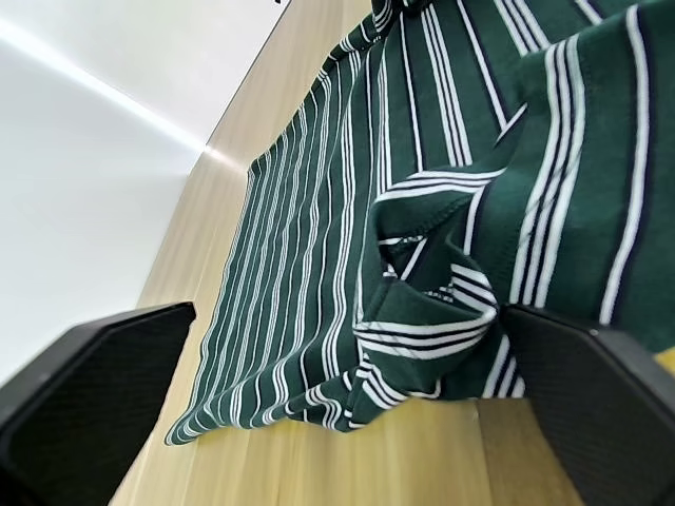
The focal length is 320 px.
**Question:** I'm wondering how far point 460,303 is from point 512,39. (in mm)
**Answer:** Around 131 mm.

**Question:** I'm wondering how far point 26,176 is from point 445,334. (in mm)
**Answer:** Around 869 mm.

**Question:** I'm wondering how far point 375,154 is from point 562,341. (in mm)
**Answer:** Around 161 mm.

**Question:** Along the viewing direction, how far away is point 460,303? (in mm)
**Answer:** It's roughly 80 mm from the lens.

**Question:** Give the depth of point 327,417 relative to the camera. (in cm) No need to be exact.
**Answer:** Its depth is about 14 cm.

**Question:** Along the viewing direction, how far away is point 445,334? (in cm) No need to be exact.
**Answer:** Somewhere near 7 cm.

